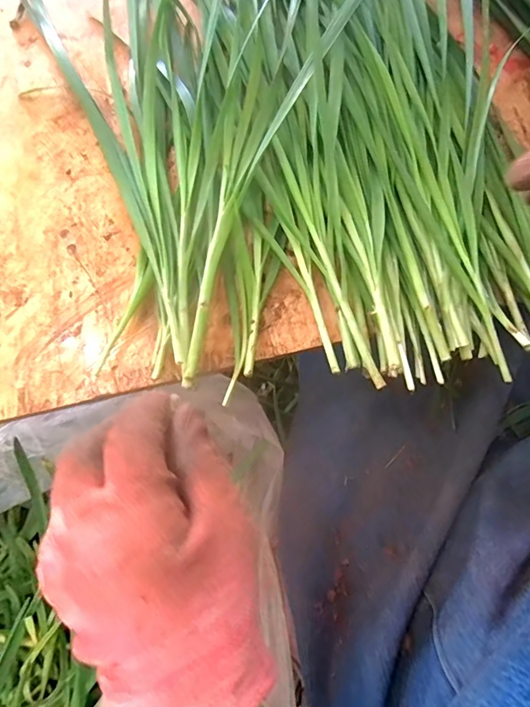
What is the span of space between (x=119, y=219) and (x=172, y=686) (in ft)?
0.819

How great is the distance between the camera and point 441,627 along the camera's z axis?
273 millimetres

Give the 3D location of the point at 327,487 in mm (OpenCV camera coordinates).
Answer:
(52, 104, 357)

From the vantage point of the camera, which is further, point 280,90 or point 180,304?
point 280,90

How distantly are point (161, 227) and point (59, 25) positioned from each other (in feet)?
0.673

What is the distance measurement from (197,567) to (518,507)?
241mm

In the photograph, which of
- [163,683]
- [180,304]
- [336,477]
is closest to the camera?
[163,683]

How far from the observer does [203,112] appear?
28.7 centimetres

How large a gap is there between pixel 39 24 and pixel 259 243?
251 millimetres

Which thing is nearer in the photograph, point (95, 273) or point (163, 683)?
point (163, 683)

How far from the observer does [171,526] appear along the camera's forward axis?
16.0cm

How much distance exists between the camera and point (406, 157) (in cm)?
27.1

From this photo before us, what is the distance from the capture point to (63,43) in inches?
12.41

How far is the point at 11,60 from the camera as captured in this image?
313 mm

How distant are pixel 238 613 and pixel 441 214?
241mm

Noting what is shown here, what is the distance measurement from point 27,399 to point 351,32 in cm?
31.9

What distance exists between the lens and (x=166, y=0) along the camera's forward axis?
317mm

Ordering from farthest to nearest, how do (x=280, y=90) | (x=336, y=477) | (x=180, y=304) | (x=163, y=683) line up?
(x=336, y=477)
(x=280, y=90)
(x=180, y=304)
(x=163, y=683)

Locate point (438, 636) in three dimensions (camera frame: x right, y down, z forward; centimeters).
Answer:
(10.4, 16.5, 26.9)

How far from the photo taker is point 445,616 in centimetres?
27.4

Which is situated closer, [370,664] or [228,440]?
[370,664]

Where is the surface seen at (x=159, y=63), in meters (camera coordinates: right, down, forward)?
(-0.077, -0.215, 0.303)

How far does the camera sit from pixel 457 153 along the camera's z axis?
27.5cm
